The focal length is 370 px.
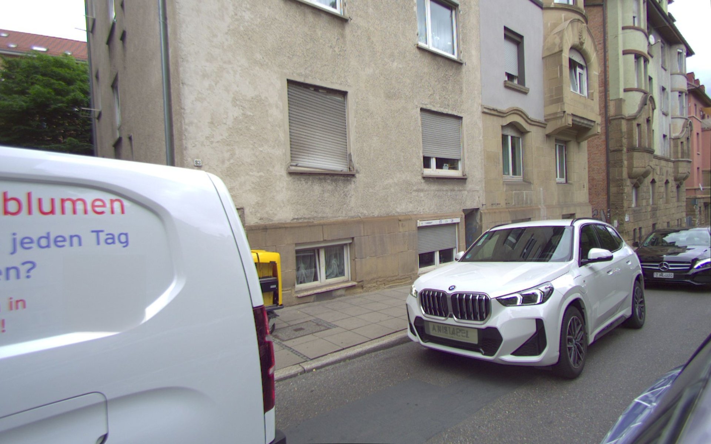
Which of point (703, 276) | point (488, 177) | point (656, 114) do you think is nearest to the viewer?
point (703, 276)

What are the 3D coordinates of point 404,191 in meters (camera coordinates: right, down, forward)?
(1.30, -0.62, 8.90)

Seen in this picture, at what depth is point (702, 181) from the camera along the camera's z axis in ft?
118

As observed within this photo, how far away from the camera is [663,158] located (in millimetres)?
25025

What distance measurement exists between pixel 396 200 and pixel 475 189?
3.35 meters

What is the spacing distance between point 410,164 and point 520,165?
648cm

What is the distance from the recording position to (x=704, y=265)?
807 cm

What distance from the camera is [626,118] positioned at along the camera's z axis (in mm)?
19768

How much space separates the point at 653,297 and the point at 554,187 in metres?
7.57

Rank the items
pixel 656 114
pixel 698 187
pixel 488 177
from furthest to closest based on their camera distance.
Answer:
pixel 698 187 > pixel 656 114 > pixel 488 177

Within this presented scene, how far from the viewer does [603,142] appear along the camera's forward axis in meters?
20.6

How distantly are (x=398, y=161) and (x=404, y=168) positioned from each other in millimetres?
252

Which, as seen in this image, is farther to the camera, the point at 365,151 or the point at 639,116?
the point at 639,116

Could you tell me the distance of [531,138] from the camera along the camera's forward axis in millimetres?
13217

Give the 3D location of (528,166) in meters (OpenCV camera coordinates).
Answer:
(6.42, -1.78, 13.27)

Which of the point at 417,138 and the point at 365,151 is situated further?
the point at 417,138

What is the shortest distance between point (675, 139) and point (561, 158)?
19.5m

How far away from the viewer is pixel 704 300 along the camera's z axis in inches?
275

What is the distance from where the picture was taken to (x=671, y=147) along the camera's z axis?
89.0ft

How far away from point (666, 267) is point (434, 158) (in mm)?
5778

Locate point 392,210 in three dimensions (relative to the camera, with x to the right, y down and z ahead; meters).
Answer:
(0.98, -0.16, 8.61)

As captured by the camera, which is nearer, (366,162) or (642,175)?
(366,162)

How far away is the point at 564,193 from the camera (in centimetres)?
1491
